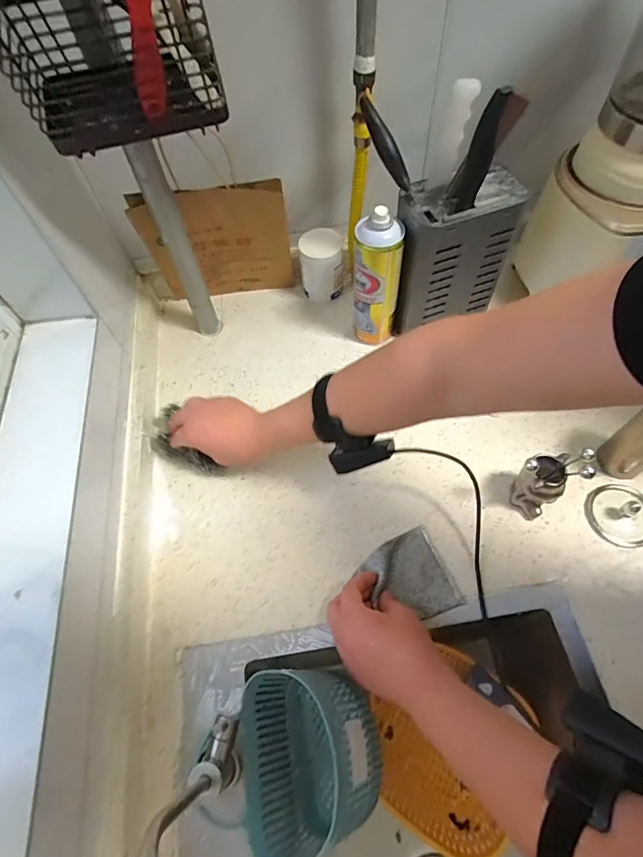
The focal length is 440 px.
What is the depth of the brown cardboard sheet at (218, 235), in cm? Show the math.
Opposite edges: (128, 220), (285, 202)
Actual size ≈ 23.5 cm
Apparent size = √((285 − 128)² + (220 − 202)²) = 158 px
Depth = focal length × actual size ÷ apparent size = 440 × 23.5 ÷ 158 = 65.4 cm
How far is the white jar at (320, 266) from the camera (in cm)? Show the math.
Opposite edges: (321, 227), (321, 303)
Actual size ≈ 12.4 cm
Apparent size = 303 − 227 = 76 px
Depth = focal length × actual size ÷ apparent size = 440 × 12.4 ÷ 76 = 71.8 cm
